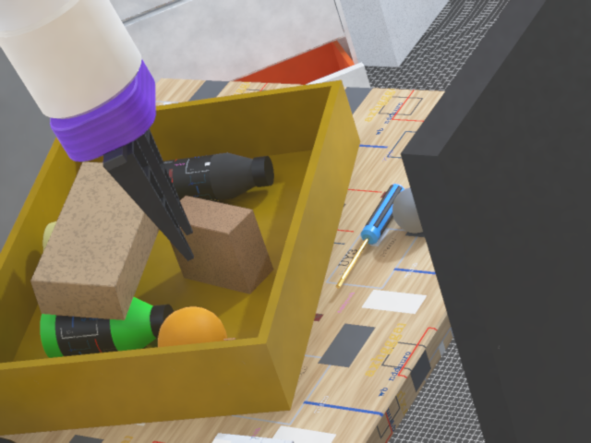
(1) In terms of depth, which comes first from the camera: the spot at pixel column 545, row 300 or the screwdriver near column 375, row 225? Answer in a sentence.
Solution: Looking at the spot at pixel column 545, row 300 and the screwdriver near column 375, row 225, what sits nearer the lens is the spot at pixel column 545, row 300.
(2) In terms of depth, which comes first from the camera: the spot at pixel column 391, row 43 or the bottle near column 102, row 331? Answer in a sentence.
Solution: Looking at the spot at pixel column 391, row 43 and the bottle near column 102, row 331, what sits nearer the lens is the bottle near column 102, row 331.
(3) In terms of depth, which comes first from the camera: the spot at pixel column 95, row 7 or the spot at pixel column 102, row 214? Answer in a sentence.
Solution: Looking at the spot at pixel column 95, row 7 and the spot at pixel column 102, row 214, what sits nearer the lens is the spot at pixel column 95, row 7.
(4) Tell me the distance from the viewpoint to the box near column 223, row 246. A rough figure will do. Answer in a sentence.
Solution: The box near column 223, row 246 lies at roughly 1.7 m from the camera.
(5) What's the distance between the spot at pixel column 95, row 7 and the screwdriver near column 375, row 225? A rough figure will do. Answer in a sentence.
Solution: The vector from the spot at pixel column 95, row 7 to the screwdriver near column 375, row 225 has a length of 0.7 m.
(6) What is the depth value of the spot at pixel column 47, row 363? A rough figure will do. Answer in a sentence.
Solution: Measured from the camera, the spot at pixel column 47, row 363 is 1.6 m away.
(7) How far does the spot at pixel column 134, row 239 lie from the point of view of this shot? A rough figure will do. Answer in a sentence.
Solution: The spot at pixel column 134, row 239 lies at roughly 1.7 m from the camera.
